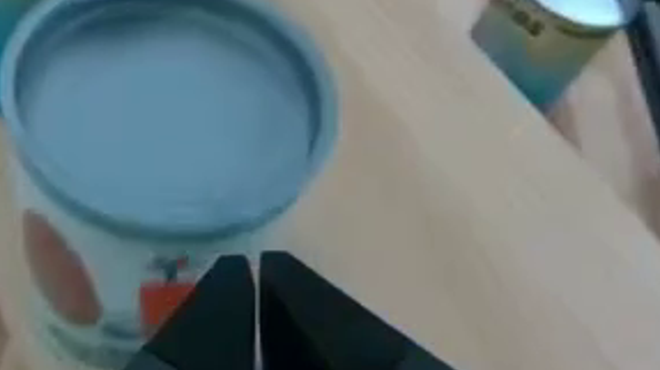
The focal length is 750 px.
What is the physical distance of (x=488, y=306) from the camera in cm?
23.5

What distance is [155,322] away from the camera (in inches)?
5.73

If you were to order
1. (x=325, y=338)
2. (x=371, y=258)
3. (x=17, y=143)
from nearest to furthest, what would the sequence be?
(x=325, y=338), (x=17, y=143), (x=371, y=258)

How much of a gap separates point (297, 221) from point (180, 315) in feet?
0.489

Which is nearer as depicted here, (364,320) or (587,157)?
(364,320)

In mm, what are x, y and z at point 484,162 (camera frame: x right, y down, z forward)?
(50, -8, 266)

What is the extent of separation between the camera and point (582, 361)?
0.767ft

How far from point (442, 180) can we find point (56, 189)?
15.9 centimetres

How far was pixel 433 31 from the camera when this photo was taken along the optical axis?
29.6 cm

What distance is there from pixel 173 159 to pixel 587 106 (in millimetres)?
433

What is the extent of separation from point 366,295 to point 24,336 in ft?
0.321

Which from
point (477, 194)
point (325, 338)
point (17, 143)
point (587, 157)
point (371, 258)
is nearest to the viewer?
point (325, 338)

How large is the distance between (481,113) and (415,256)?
0.068 meters

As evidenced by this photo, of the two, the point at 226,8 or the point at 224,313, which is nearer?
the point at 224,313

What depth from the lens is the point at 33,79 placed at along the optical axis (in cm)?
13.4

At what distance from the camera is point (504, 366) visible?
0.739ft

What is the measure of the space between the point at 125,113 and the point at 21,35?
0.024 metres

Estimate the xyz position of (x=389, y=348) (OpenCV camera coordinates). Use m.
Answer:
(0.006, 0.016, 0.078)

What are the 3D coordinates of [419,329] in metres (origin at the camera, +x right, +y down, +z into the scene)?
(0.024, 0.041, 0.224)

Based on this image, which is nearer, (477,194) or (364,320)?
(364,320)

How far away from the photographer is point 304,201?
236 millimetres

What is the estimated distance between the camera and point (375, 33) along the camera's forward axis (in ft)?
0.941

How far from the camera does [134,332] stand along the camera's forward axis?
5.96 inches
